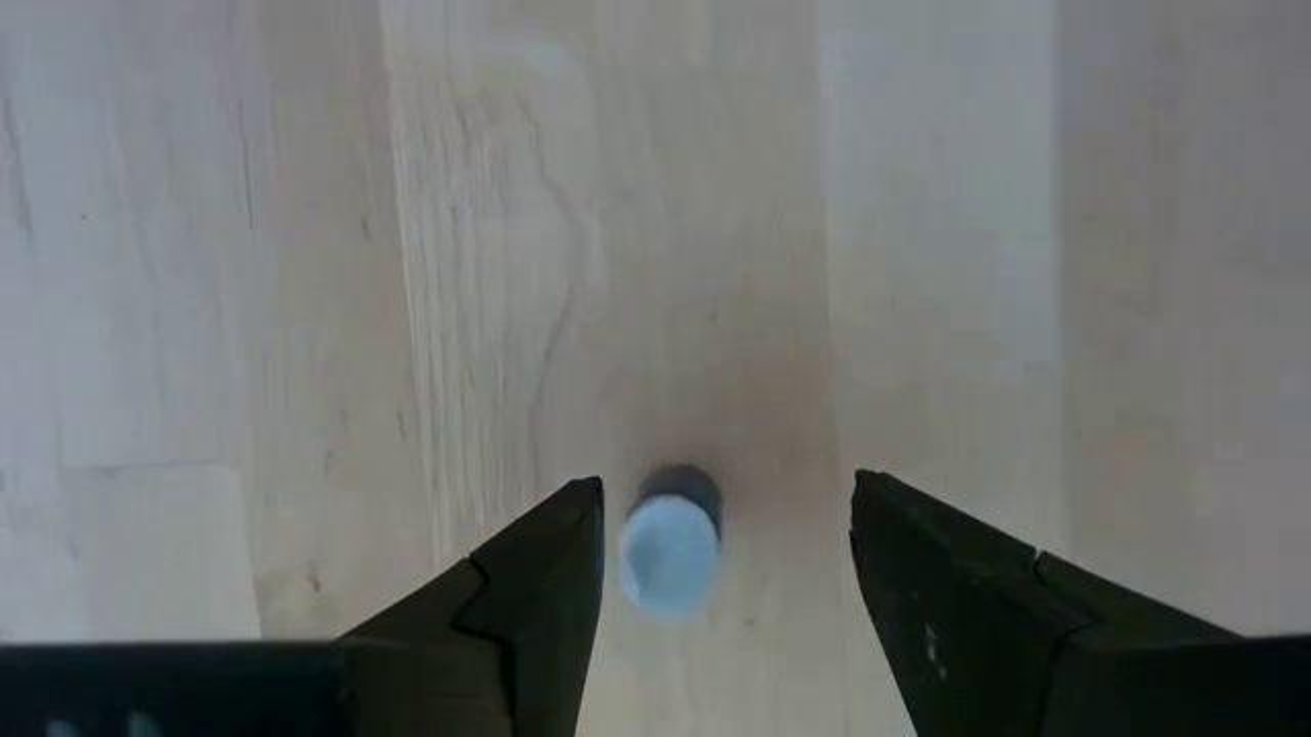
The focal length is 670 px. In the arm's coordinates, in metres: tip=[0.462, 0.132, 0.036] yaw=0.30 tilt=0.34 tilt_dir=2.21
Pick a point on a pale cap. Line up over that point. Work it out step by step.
Pale cap: pixel (670, 551)
Spot straight below the gripper: (725, 465)
Error right in the picture ≈ -0.008 m
Error up in the picture ≈ -0.010 m
Picture right, in the arm's axes = (cos(yaw), sin(yaw)) = (cos(0.30), sin(0.30)) = (0.955, 0.296)
Picture up, in the arm's axes = (-sin(yaw), cos(yaw)) = (-0.296, 0.955)
Move = error right × picture right + error up × picture up = -0.008 × (0.955, 0.296) + (-0.010) × (-0.296, 0.955) = (-0.005, -0.012) m
New position = tip + move = (0.462, 0.132) + (-0.005, -0.012) = (0.457, 0.120) m
Distance to move = √((-0.005)² + (-0.012)²) = 0.013 m
Lined up before moving (within 0.02 m)? 0.013 < 0.02, so yes
